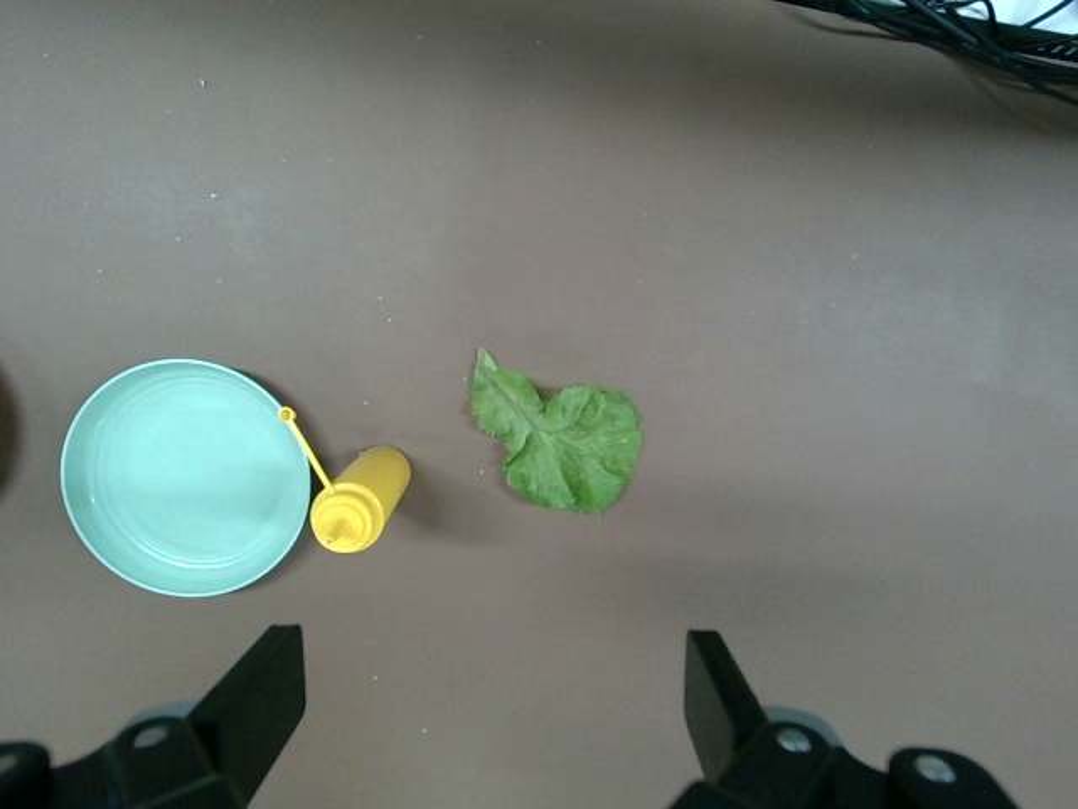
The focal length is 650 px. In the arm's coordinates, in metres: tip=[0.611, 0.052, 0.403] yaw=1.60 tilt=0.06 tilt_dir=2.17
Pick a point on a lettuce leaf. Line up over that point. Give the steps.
Lettuce leaf: at (565, 442)
Spot straight below the gripper: (501, 439)
Error right in the picture ≈ 0.055 m
Error up in the picture ≈ -0.004 m
Picture right, in the arm's axes = (cos(yaw), sin(yaw)) = (cos(1.60), sin(1.60)) = (-0.029, 1.000)
Picture up, in the arm's axes = (-sin(yaw), cos(yaw)) = (-1.000, -0.029)
Move = error right × picture right + error up × picture up = 0.055 × (-0.029, 1.000) + (-0.004) × (-1.000, -0.029) = (0.002, 0.055) m
Goal = tip + move = (0.611, 0.052) + (0.002, 0.055) = (0.613, 0.107) m
Length of the move = √(0.002² + 0.055²) = 0.055 m
Lined up before moving (within 0.02 m)? 0.055 ≥ 0.02, so no
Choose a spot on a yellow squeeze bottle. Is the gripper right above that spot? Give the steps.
Yellow squeeze bottle: at (357, 499)
Spot straight below the gripper: (501, 439)
Error right in the picture ≈ -0.091 m
Error up in the picture ≈ -0.018 m
Picture right, in the arm's axes = (cos(yaw), sin(yaw)) = (cos(1.60), sin(1.60)) = (-0.029, 1.000)
Picture up, in the arm's axes = (-sin(yaw), cos(yaw)) = (-1.000, -0.029)
Move = error right × picture right + error up × picture up = -0.091 × (-0.029, 1.000) + (-0.018) × (-1.000, -0.029) = (0.021, -0.090) m
Goal = tip + move = (0.611, 0.052) + (0.021, -0.090) = (0.632, -0.038) m
Length of the move = √(0.021² + (-0.090)²) = 0.092 m
Lined up (within 0.02 m)? 0.092 ≥ 0.02, so no
